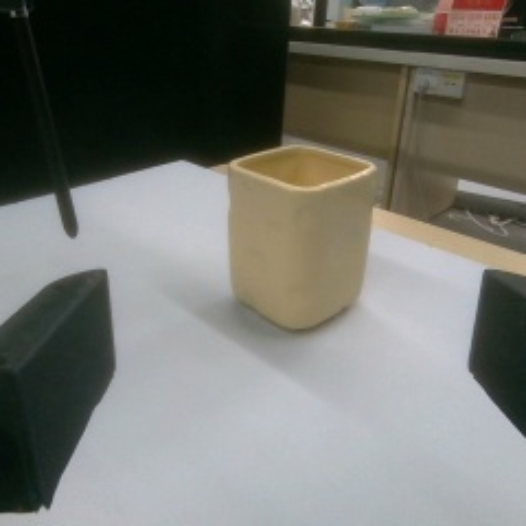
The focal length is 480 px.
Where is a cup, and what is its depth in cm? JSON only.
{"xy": [307, 213], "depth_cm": 29.2}
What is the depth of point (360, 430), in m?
0.265
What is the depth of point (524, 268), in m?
0.474
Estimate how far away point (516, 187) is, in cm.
152.3
